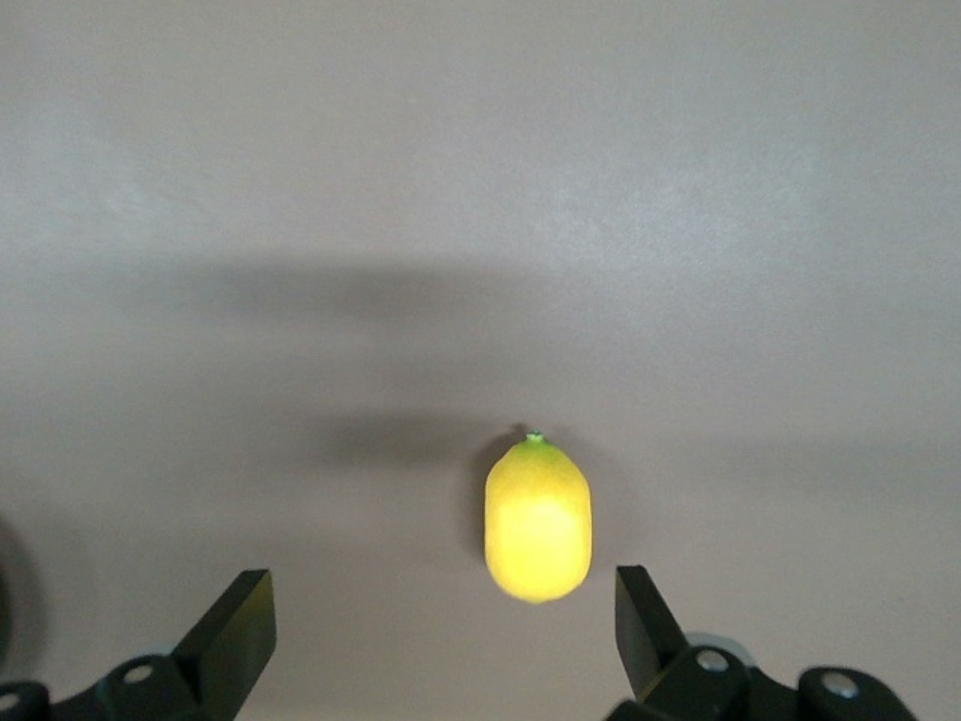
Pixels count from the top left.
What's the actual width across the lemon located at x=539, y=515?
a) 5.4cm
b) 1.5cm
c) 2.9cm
a
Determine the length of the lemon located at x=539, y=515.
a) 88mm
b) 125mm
a
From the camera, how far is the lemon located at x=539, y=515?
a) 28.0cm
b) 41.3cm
a
